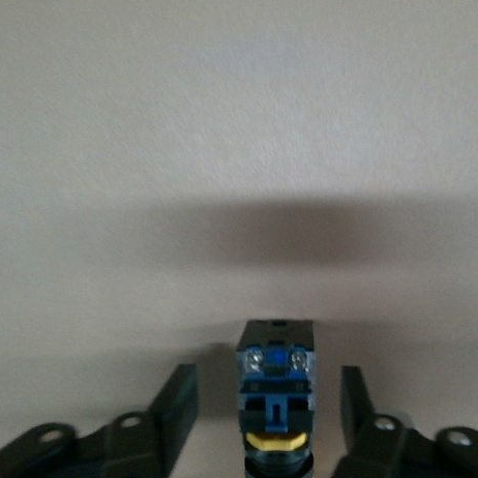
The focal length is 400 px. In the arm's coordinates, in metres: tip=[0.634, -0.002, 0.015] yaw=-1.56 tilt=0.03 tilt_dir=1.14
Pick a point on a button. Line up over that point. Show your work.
Button: pixel (276, 389)
Going straight down, the gripper lands at: (271, 387)
Offset right in the picture ≈ 0.003 m
Offset up in the picture ≈ 0.007 m
Picture right, in the arm's axes = (cos(yaw), sin(yaw)) = (cos(-1.56), sin(-1.56)) = (0.011, -1.000)
Picture up, in the arm's axes = (-sin(yaw), cos(yaw)) = (1.000, 0.011)
Move = offset right × picture right + offset up × picture up = 0.003 × (0.011, -1.000) + 0.007 × (1.000, 0.011) = (0.007, -0.003) m
Goal = tip + move = (0.634, -0.002) + (0.007, -0.003) = (0.641, -0.005) m
Distance to move = √(0.007² + (-0.003)²) = 0.008 m
Already lined up (within 0.02 m)? 0.008 < 0.02, so yes
